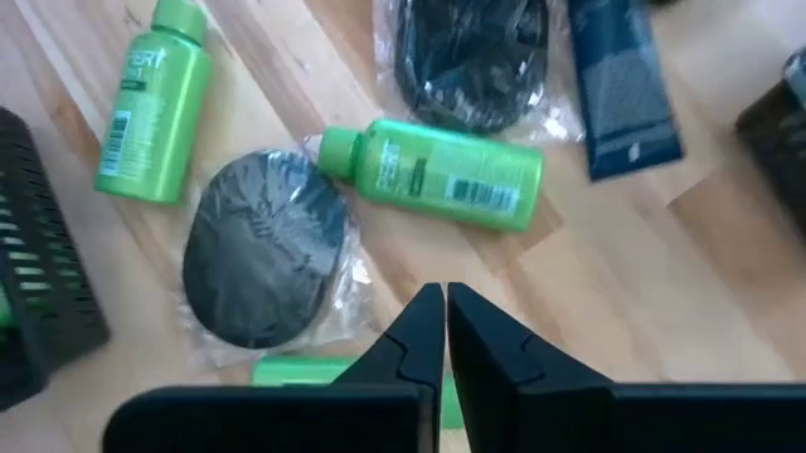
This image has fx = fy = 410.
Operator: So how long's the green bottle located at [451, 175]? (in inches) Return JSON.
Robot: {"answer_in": 3.9}
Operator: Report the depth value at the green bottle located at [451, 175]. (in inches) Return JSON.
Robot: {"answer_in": 7.0}
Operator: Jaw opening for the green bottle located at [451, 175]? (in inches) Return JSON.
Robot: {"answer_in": 1.4}
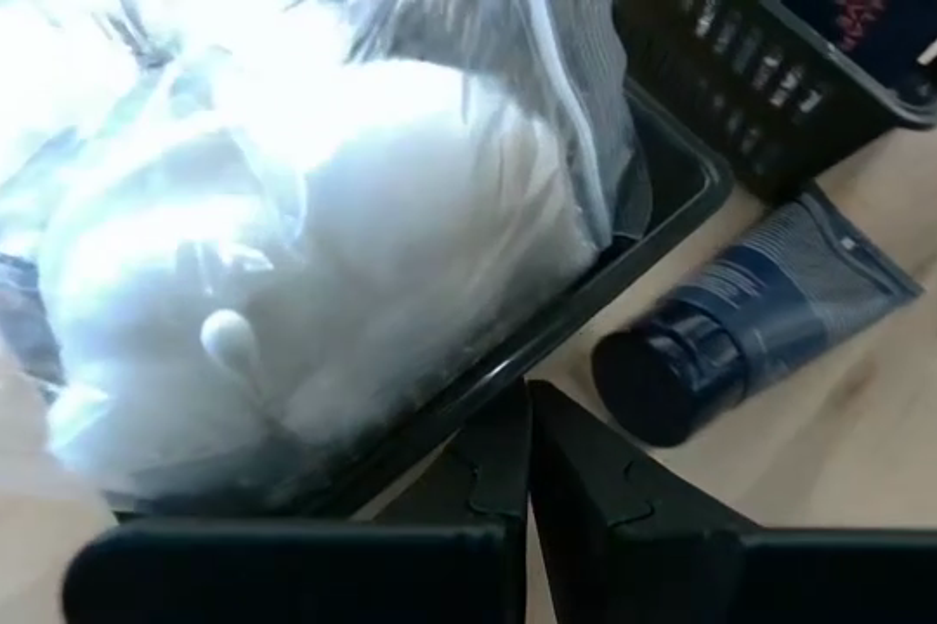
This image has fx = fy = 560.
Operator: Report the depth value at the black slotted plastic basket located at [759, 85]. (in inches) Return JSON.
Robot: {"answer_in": 5.6}
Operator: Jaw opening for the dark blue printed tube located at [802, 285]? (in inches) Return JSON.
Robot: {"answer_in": 1.2}
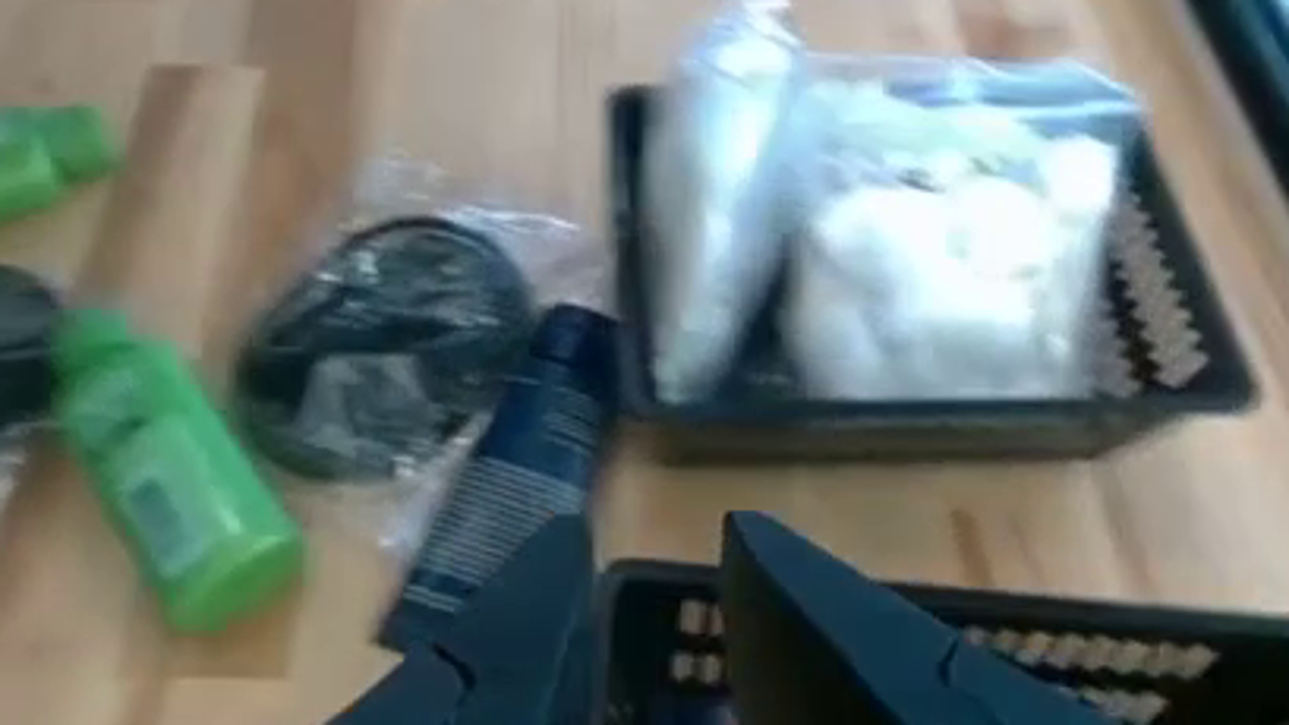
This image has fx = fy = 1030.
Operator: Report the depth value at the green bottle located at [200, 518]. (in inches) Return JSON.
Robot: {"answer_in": 10.1}
